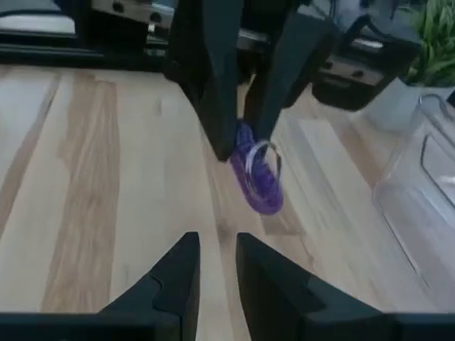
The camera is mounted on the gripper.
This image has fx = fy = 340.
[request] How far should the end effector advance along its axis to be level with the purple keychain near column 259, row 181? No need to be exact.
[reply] 0.03 meters
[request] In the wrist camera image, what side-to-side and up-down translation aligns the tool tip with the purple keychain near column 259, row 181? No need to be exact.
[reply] right 0.02 meters and up 0.01 meters
